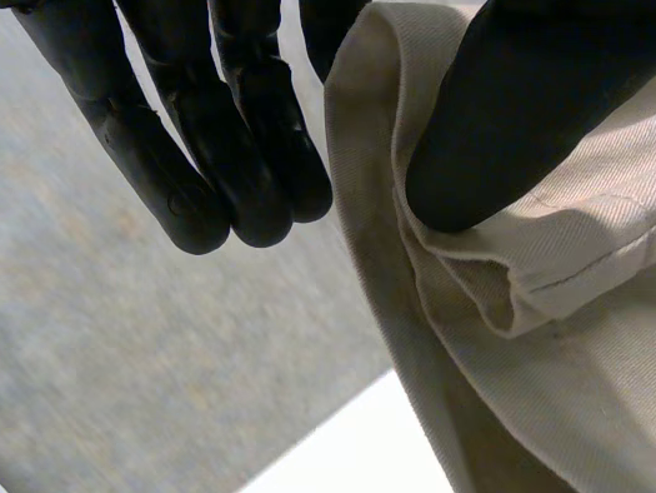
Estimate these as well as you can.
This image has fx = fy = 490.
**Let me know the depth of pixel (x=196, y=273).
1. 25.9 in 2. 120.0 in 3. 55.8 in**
1

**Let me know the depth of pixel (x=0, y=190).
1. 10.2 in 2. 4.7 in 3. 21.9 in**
3

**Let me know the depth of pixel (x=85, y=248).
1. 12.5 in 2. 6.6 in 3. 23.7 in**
3

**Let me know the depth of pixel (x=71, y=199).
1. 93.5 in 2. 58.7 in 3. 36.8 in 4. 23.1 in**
4

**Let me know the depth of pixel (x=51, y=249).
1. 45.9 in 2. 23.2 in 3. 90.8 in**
2

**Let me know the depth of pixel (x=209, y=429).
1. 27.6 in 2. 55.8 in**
1

